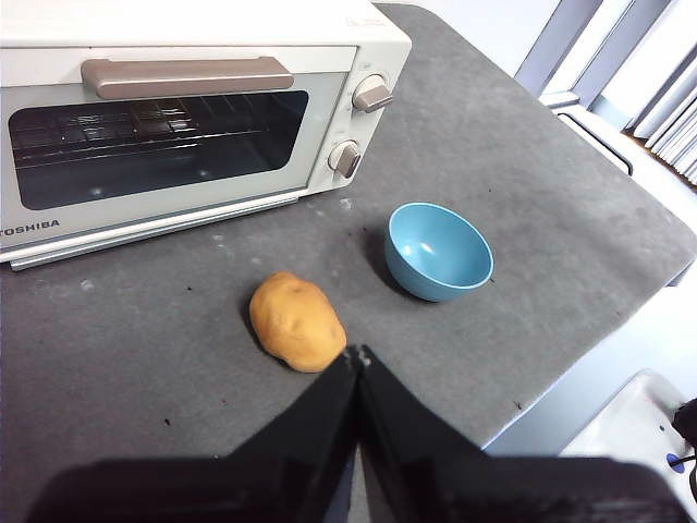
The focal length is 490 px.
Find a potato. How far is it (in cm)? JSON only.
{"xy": [296, 320], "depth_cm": 40.3}
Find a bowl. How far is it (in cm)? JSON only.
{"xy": [439, 251], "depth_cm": 57.0}
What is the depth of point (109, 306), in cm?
40.5
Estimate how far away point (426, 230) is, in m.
0.568
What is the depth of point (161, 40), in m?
0.314
